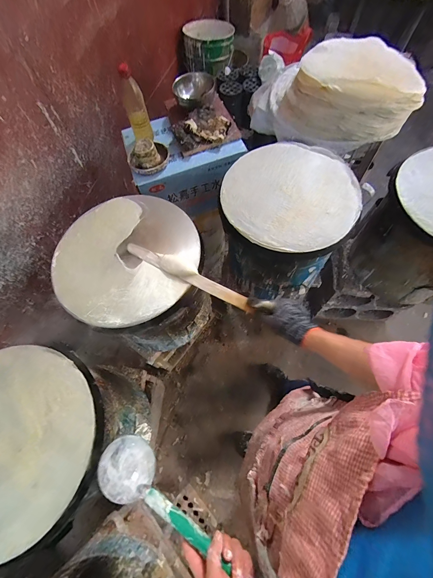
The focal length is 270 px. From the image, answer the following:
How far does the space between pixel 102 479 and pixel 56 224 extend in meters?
1.011

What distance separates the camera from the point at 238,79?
1.302 metres

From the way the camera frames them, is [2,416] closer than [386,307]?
Yes

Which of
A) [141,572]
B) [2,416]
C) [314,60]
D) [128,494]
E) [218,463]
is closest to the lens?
[128,494]

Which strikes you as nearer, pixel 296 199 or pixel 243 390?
pixel 296 199

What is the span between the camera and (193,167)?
0.924 meters

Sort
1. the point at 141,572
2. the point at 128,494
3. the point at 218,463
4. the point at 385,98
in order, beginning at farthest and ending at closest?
the point at 218,463 → the point at 385,98 → the point at 141,572 → the point at 128,494

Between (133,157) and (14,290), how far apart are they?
0.647m

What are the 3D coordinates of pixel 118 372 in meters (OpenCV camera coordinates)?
(-0.354, 0.303, 0.978)

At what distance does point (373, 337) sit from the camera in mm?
1513

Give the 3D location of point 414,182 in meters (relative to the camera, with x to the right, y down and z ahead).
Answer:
(0.568, -0.305, 0.778)

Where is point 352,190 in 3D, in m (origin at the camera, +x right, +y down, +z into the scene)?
(0.380, -0.276, 0.756)

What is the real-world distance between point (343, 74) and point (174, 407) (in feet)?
4.796

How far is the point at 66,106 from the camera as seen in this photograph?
1.020 metres

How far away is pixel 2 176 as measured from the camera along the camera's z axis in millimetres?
851

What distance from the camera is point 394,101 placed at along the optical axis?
785mm

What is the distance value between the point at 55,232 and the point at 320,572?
4.123 feet

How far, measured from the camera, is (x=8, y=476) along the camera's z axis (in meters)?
0.517

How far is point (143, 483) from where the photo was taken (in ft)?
1.510

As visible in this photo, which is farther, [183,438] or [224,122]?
[183,438]

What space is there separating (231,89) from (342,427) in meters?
1.444

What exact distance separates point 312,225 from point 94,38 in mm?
1180

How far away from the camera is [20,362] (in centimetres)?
62.2
